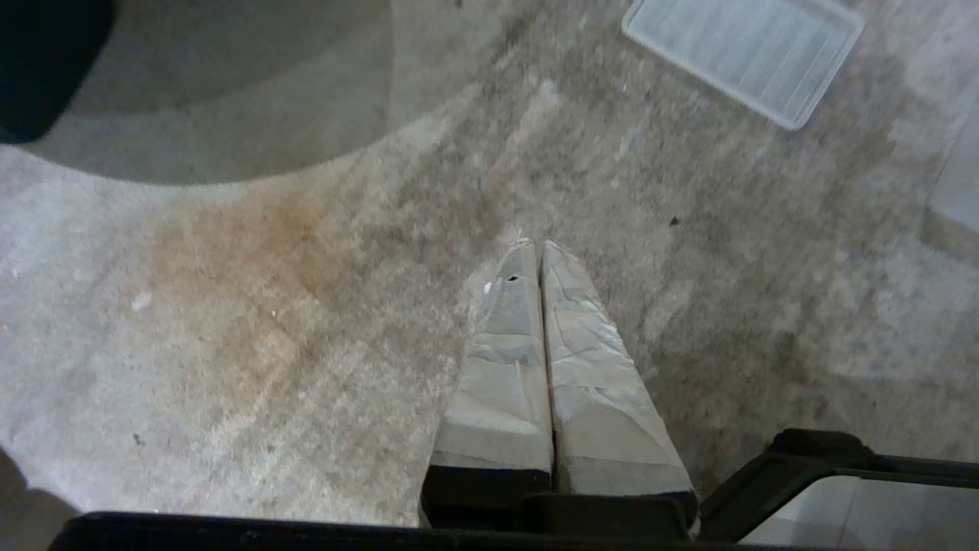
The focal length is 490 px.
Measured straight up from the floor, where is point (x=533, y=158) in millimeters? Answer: 0
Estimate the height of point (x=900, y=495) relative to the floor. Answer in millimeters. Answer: 247
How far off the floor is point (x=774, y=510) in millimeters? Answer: 243
